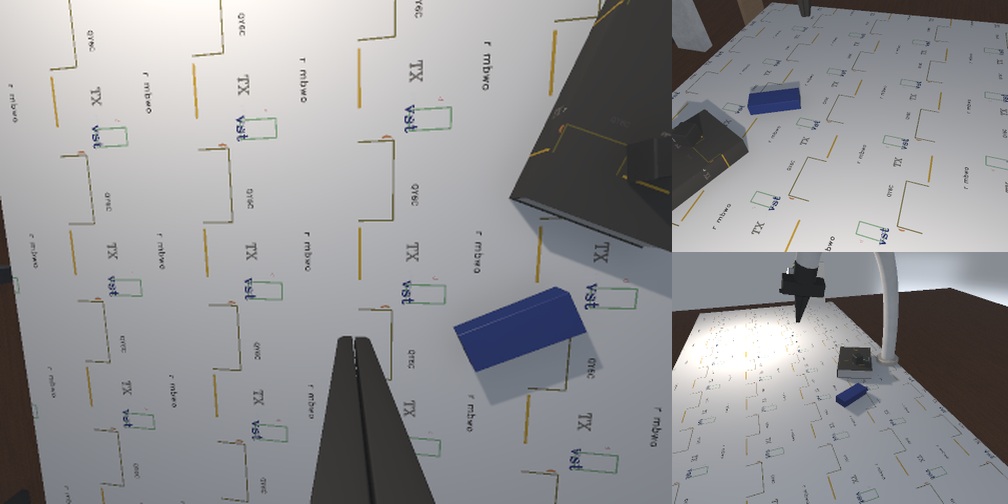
What distance is the spot at (276, 74) from the camera at? roughly 345 mm
How far is the block at pixel (520, 327) from the book at pixel (645, 90)? roughly 219 mm
From the camera's point of view, is the block at pixel (520, 327) more than 600 mm away? Answer yes or no. no
Estimate the distance from the camera to the book at pixel (645, 90). roughly 277 mm
Tell me the distance from the viewpoint to the spot at (251, 42). roughly 345 mm
Estimate how far from the lens the spot at (587, 73) is. roughly 280 mm
